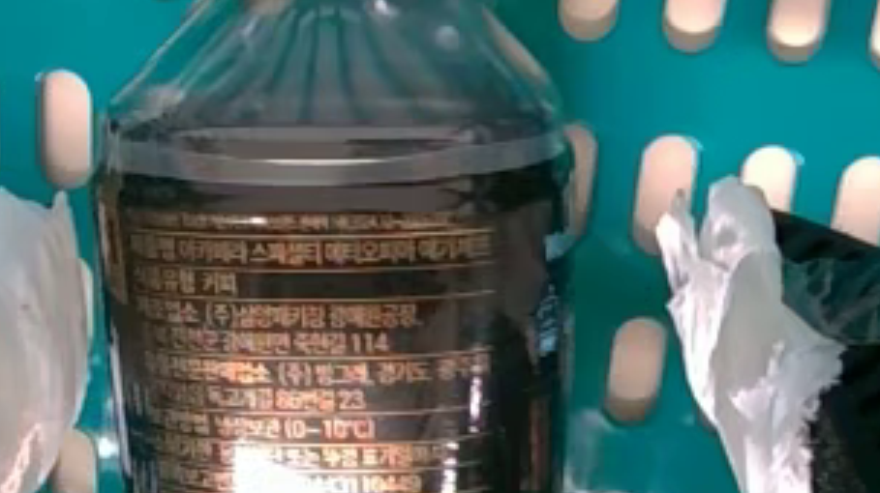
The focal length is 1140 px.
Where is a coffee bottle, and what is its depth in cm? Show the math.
Position in the image: (335, 436)
Edges: (111, 336), (559, 336)
Apparent span = 559 - 111 = 448 px
Real span ≈ 5.9 cm
Depth = focal length · real span / apparent span = 1140 · 5.9 / 448 = 15.0 cm
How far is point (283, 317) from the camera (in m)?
0.136
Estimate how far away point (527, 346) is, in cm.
14.6
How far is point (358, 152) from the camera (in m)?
0.134
